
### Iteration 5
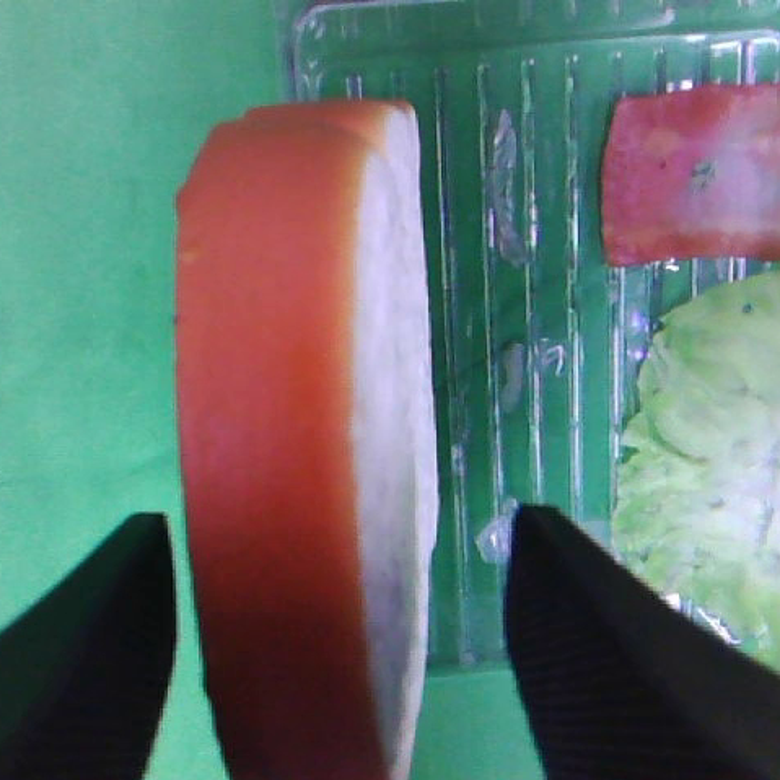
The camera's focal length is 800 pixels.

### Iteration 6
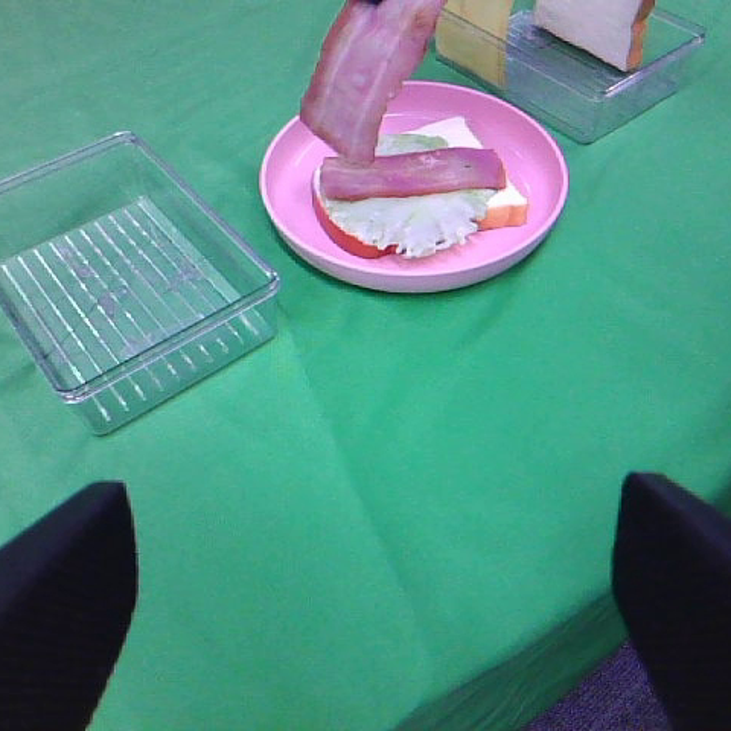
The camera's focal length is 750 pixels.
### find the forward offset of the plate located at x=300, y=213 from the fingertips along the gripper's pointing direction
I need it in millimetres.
419 mm along the approach axis.

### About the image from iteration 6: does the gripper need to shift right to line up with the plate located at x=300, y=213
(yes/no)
No.

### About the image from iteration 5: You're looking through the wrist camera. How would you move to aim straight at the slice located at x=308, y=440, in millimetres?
3 mm left and 37 mm up.

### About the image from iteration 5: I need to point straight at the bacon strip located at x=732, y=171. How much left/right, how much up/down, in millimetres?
Move 103 mm right and 43 mm up.

